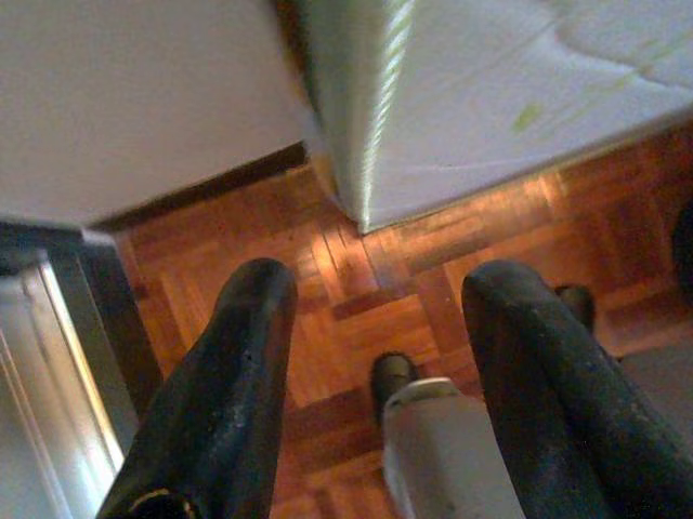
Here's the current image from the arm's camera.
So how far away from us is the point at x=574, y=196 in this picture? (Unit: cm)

63.7 centimetres.

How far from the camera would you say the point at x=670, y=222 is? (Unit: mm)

636 millimetres.

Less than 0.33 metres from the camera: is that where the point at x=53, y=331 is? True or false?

False.

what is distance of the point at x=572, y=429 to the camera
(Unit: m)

0.060 metres.

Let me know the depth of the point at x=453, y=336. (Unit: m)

0.644 metres.

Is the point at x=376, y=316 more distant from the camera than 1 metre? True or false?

False.

